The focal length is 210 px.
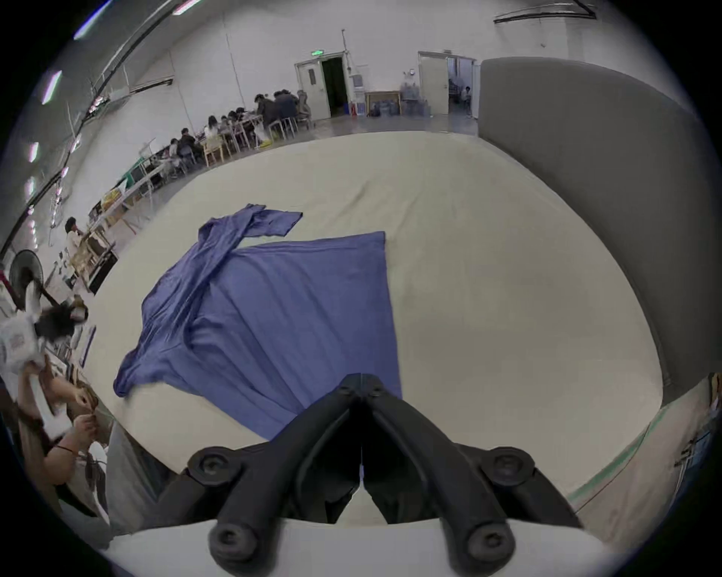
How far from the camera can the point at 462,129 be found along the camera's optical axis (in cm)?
351.3

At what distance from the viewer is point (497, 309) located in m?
0.266

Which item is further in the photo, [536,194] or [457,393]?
[536,194]

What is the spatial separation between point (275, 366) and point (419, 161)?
72.7 centimetres

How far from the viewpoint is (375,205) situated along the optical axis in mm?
463

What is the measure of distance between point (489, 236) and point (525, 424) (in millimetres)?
334

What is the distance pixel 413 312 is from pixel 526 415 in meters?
0.205

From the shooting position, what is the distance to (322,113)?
16.898 feet

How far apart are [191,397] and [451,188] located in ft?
2.315

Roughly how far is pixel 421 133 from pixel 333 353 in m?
1.220

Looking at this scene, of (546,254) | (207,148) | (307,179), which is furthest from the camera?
(207,148)

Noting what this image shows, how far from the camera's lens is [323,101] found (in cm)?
486.3

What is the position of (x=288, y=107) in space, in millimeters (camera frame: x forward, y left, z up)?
(3526, 1627, 4132)

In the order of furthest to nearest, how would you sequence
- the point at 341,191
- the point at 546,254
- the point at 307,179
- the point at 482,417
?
the point at 307,179 > the point at 341,191 > the point at 546,254 > the point at 482,417

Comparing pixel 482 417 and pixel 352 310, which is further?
pixel 352 310

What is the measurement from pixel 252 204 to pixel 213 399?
55.3 cm

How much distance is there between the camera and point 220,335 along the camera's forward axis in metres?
0.290

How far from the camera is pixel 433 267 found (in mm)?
328

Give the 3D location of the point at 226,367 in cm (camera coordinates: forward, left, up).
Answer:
(25.5, 19.3, -11.4)

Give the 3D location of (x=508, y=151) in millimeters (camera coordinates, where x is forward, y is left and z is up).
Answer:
(704, -688, 641)

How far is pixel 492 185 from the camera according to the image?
0.502 meters

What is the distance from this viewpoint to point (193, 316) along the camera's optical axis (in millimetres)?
318

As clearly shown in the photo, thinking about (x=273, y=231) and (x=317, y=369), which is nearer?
(x=317, y=369)
